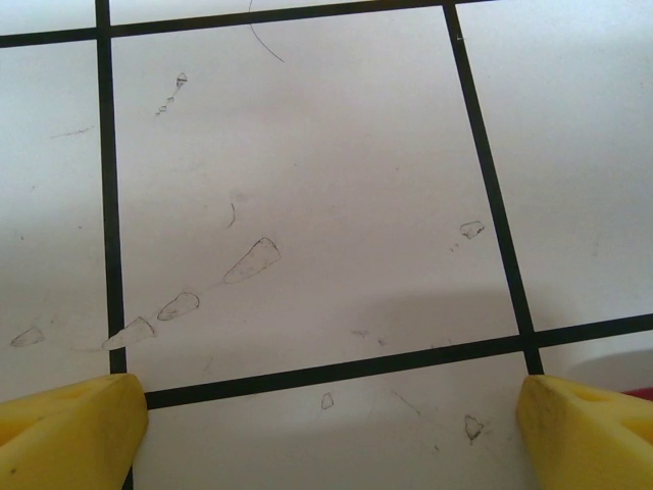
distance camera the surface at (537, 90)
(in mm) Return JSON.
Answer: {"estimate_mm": 114}
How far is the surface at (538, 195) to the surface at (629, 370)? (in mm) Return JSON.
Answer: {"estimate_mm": 49}
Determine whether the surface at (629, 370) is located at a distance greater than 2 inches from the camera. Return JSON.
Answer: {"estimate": true}
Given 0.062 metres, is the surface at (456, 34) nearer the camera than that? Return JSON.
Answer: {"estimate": false}
